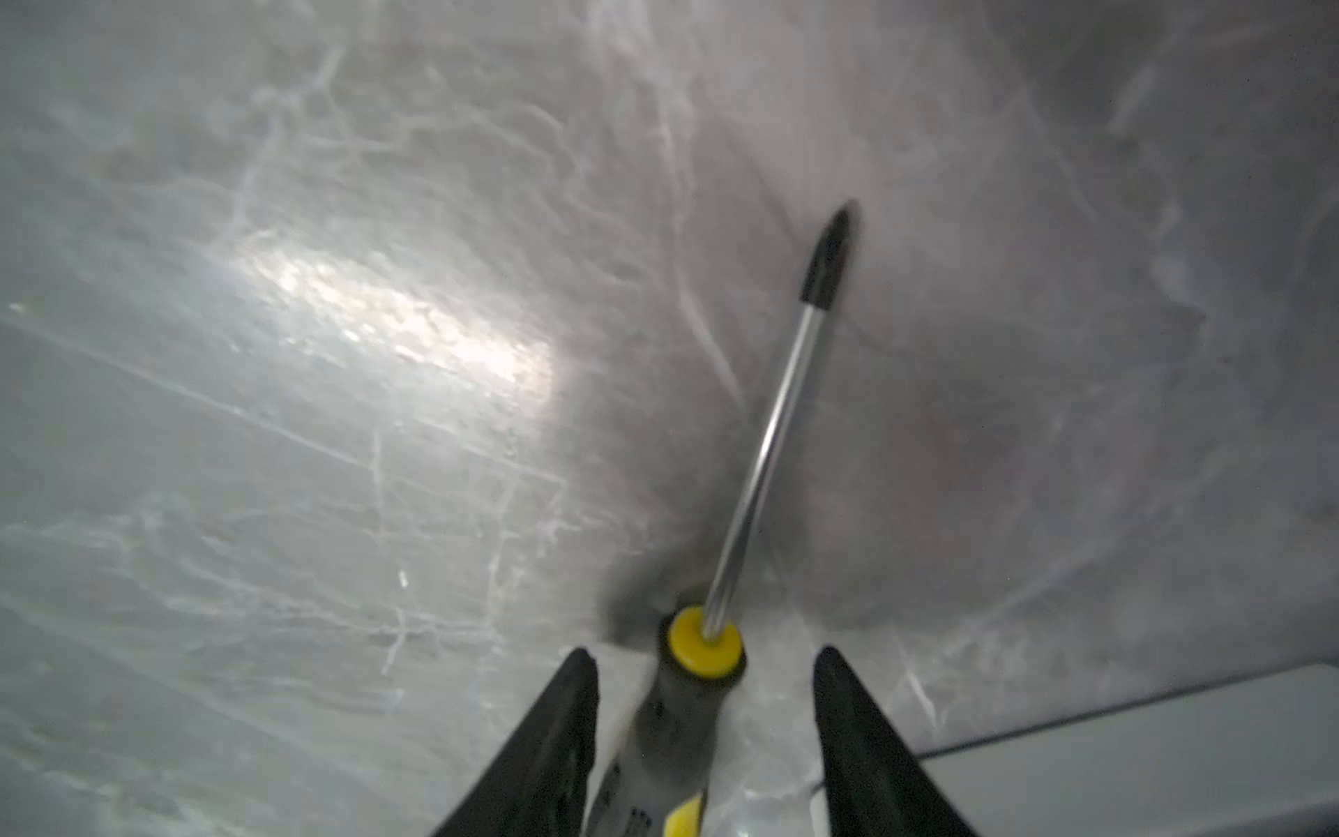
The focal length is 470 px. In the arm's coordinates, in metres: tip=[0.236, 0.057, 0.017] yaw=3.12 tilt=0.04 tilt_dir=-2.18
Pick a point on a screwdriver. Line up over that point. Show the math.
Screwdriver: at (653, 786)
Going straight down, the gripper lands at: (692, 671)
Error right in the image ≈ -0.008 m
Error up in the image ≈ -0.010 m
Image right, in the arm's axes = (cos(yaw), sin(yaw)) = (cos(3.12), sin(3.12)) = (-1.000, 0.022)
Image up, in the arm's axes = (-sin(yaw), cos(yaw)) = (-0.022, -1.000)
Move = error right × image right + error up × image up = -0.008 × (-1.000, 0.022) + (-0.010) × (-0.022, -1.000) = (0.008, 0.010) m
New position = tip + move = (0.236, 0.057) + (0.008, 0.010) = (0.244, 0.067) m
Length of the move = √(0.008² + 0.010²) = 0.013 m
Lined up already (within 0.02 m)? 0.013 < 0.02, so yes
